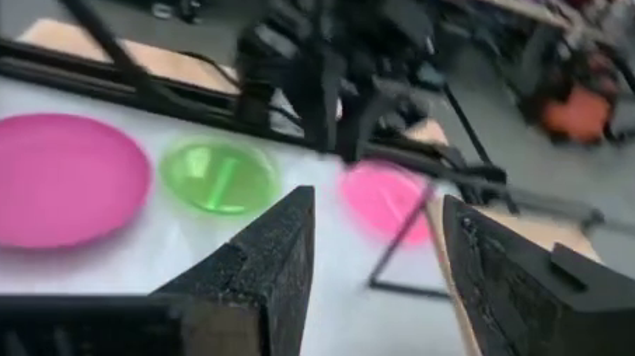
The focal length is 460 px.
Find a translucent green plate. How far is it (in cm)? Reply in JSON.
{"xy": [219, 173], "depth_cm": 58.0}
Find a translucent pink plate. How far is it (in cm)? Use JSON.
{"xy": [380, 189], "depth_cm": 66.7}
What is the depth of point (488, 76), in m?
3.64
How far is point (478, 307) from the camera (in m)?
0.08
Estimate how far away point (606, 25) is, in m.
3.35
